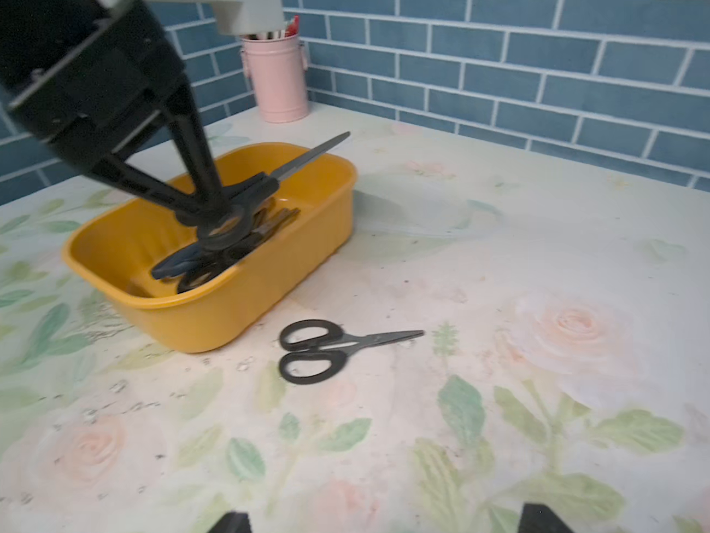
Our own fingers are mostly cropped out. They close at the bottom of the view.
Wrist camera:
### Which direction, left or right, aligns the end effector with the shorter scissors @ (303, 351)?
left

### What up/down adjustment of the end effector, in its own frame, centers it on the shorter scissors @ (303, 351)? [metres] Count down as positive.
0.068

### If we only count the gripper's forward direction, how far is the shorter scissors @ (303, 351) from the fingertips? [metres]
0.185

